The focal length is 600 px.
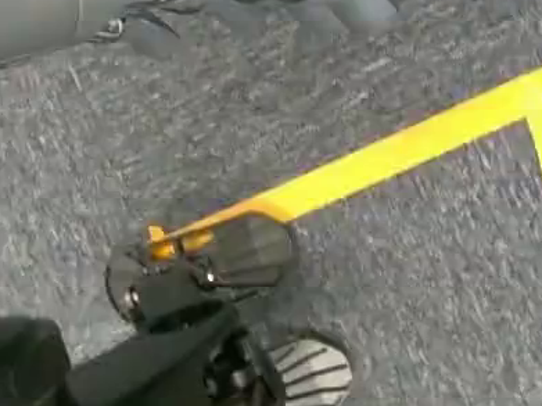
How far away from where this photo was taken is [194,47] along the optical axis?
56.5 centimetres

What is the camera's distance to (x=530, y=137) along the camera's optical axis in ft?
1.830

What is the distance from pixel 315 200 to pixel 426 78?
6.19 inches

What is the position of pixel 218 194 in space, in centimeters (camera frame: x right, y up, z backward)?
(-5.3, 0.9, -59.5)

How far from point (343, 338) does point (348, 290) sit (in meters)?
0.050

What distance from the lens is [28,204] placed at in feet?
2.010

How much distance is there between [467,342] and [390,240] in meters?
0.129

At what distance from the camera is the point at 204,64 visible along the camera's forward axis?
56.9cm

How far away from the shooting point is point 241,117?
22.75 inches

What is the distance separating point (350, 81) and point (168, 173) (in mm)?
201

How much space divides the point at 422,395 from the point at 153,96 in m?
0.403

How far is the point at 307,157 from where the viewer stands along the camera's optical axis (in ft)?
1.906

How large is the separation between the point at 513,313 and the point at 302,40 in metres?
0.337

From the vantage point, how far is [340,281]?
600mm

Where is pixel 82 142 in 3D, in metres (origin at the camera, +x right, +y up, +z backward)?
(-0.190, 0.062, -0.595)

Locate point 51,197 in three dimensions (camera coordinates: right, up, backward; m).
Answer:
(-0.224, 0.006, -0.609)

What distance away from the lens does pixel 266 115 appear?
1.889 feet

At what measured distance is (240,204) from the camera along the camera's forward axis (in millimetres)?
583
